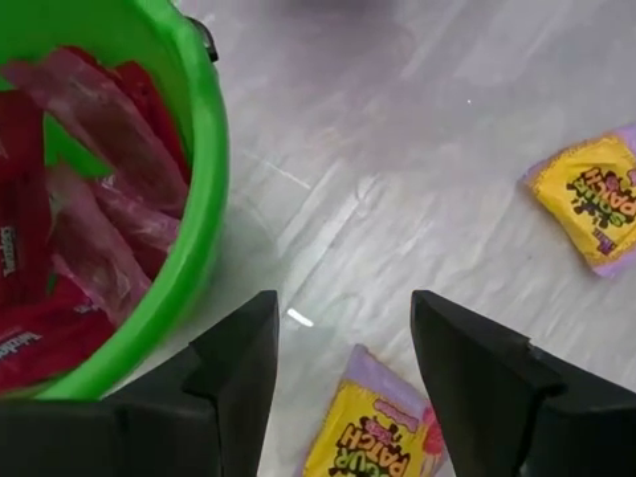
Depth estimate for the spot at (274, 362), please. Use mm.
Approximately 97 millimeters
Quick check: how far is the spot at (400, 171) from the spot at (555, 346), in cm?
Approximately 13.2 centimeters
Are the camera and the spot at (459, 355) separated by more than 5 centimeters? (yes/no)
Yes
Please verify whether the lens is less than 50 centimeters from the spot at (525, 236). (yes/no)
Yes
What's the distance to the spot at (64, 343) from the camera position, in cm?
Approximately 18.8 centimeters
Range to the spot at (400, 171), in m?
Approximately 0.265 meters
